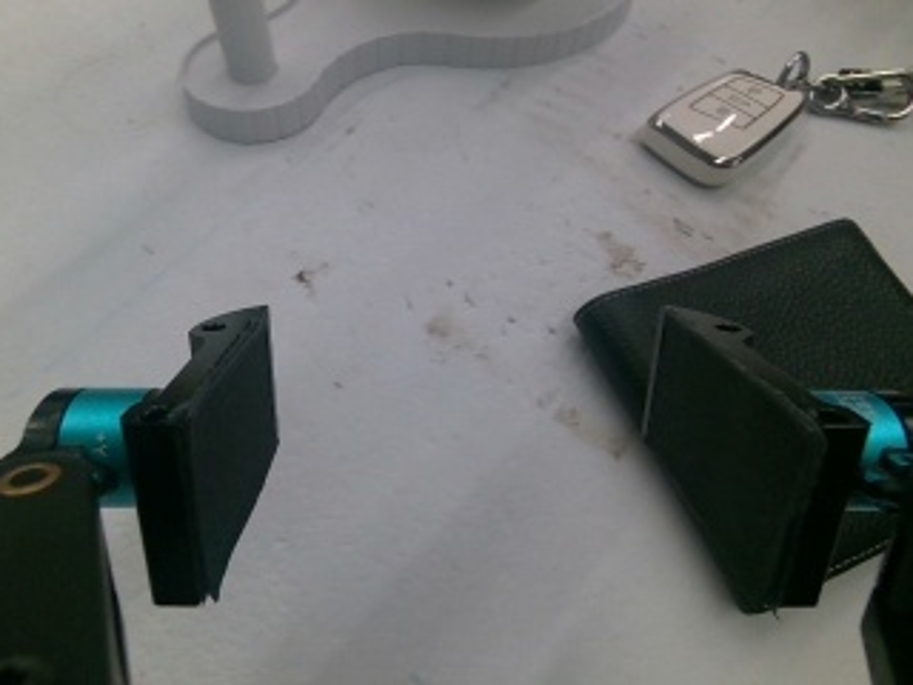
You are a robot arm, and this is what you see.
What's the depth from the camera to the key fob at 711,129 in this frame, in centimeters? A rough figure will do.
24cm.
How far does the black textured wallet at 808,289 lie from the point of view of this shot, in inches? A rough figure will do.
8in.
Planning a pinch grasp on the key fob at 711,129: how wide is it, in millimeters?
38mm.
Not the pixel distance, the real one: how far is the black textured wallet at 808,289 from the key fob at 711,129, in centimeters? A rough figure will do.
8cm.
